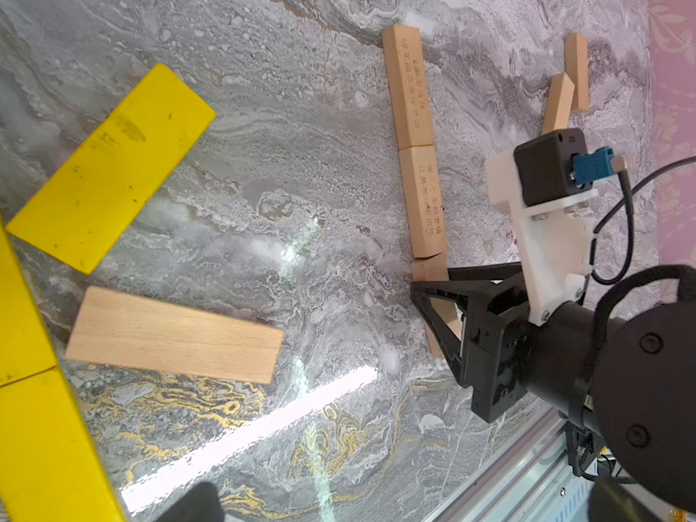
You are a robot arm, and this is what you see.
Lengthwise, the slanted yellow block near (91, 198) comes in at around 3.5 in.
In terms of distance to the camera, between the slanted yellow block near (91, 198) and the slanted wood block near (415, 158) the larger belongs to the slanted wood block.
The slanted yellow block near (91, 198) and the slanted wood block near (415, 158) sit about 7.3 in from each other.
